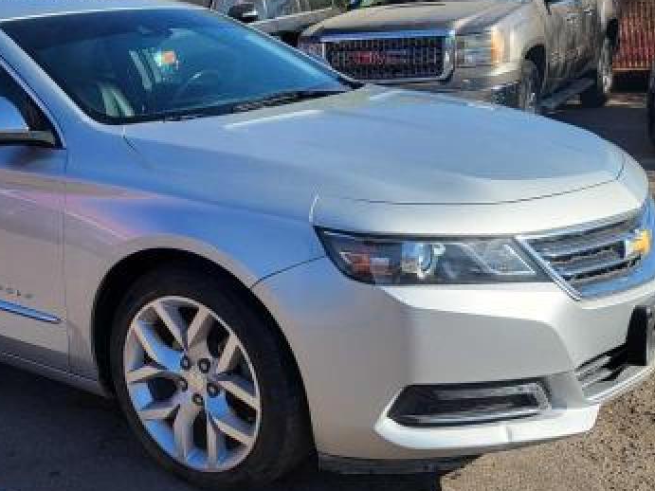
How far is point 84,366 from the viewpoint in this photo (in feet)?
12.3

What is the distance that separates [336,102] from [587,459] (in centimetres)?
165

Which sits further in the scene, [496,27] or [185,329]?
[496,27]

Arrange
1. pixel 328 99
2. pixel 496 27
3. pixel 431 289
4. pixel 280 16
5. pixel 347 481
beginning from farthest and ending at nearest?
1. pixel 280 16
2. pixel 496 27
3. pixel 328 99
4. pixel 347 481
5. pixel 431 289

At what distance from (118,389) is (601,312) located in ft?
5.37

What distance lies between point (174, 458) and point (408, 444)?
2.91 feet

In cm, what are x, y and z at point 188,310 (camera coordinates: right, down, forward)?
(-46, 21, 347)

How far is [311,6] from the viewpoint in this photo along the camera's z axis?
12.5 meters

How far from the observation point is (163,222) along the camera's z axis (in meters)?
3.37

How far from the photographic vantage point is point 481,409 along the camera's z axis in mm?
3179

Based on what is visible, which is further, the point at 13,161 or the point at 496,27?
the point at 496,27

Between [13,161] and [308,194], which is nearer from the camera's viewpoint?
[308,194]

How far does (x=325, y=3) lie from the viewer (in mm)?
12933

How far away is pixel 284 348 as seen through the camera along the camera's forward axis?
127 inches

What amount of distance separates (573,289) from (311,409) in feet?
2.78

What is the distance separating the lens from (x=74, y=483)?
3.65m

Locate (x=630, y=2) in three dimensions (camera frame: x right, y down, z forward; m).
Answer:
(4.27, -3.44, 15.63)

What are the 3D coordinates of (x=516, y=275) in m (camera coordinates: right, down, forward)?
(0.54, 0.09, 3.11)

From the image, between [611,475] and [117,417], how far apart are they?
1898mm

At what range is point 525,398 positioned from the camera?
3195 mm

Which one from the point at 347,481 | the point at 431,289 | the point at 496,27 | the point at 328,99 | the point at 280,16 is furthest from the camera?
the point at 280,16

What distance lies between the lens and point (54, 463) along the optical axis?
12.5 ft

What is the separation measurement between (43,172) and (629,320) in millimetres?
2033
